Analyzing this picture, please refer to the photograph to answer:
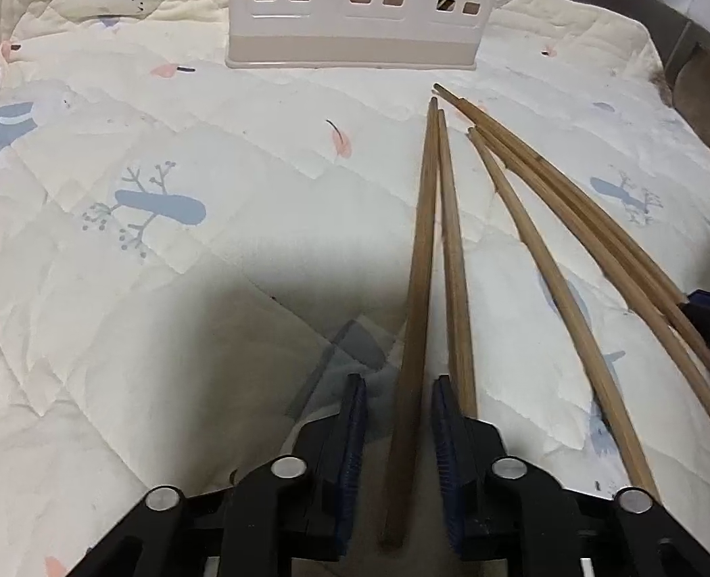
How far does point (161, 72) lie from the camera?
231mm

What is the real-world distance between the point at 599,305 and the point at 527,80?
0.232 meters

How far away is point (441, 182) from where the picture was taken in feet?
0.634

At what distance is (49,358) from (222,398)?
0.227 feet

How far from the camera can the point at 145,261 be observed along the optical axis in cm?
14.8

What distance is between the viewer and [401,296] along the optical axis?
0.499 feet

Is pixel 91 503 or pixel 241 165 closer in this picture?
pixel 91 503

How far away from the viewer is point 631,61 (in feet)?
1.294

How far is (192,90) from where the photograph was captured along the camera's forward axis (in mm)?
223

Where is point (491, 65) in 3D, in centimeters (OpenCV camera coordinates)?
(11.1, -18.8, 30.1)

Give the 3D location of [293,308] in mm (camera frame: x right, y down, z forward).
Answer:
(-21, 7, 144)

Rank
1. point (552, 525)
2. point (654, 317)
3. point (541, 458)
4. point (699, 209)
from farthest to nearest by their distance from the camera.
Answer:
point (699, 209) > point (654, 317) > point (541, 458) > point (552, 525)

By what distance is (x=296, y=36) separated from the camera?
0.777 feet

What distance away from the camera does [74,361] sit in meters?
0.119

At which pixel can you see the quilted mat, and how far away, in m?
[138, 278], 0.143 m

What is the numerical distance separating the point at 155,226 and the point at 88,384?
71 millimetres

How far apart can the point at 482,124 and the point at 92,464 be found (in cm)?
25.3

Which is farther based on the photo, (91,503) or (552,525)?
(91,503)
